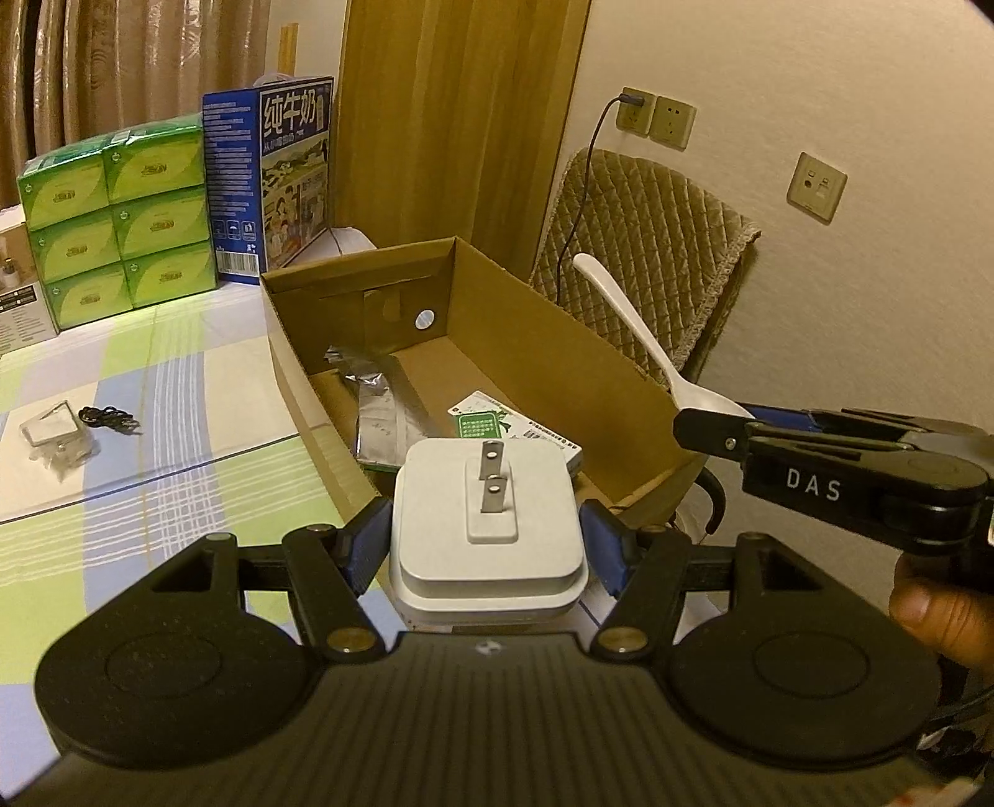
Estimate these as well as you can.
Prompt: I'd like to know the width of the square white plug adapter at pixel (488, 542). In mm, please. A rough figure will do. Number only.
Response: 54

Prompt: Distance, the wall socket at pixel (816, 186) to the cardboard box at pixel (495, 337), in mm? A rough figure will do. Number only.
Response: 559

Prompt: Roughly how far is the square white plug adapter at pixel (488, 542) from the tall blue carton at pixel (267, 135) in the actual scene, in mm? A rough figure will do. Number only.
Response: 584

